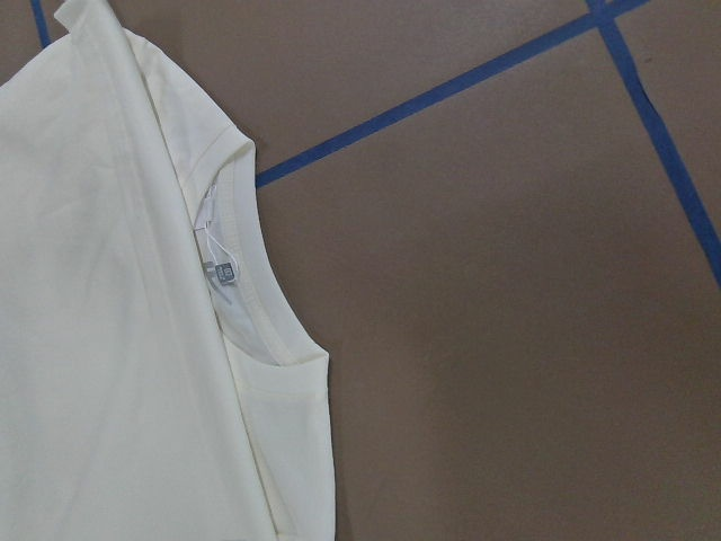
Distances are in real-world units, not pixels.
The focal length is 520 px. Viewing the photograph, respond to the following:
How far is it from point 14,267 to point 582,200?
439mm

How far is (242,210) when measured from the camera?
1.218 feet

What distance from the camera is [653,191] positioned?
0.978 feet

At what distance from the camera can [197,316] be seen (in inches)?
14.56

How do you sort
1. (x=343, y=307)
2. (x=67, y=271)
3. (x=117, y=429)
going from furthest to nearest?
(x=67, y=271), (x=117, y=429), (x=343, y=307)

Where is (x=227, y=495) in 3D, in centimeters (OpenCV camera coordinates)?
(-9.2, 15.5, 35.5)

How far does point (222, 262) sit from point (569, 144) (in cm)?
24.2

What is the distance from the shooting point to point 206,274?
1.228 ft

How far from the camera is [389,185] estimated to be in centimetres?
34.5

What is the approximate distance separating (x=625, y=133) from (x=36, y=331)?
1.472 feet

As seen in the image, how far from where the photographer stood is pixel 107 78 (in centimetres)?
42.2

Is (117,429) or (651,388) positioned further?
(117,429)

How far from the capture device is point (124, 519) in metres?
0.379

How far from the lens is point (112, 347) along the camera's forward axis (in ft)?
1.287

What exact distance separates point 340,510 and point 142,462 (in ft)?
0.501

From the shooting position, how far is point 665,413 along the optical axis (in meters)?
0.287

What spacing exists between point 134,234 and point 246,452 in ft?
0.598

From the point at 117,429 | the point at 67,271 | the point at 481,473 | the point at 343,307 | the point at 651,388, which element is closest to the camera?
the point at 651,388

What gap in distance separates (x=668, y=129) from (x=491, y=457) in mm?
217

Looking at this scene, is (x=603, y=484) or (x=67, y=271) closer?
(x=603, y=484)

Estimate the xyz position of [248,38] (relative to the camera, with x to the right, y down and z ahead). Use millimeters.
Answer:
(-85, -172, 390)

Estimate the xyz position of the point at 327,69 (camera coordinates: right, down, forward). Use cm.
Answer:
(-2.4, -14.1, 36.7)

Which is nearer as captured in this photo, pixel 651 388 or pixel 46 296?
pixel 651 388
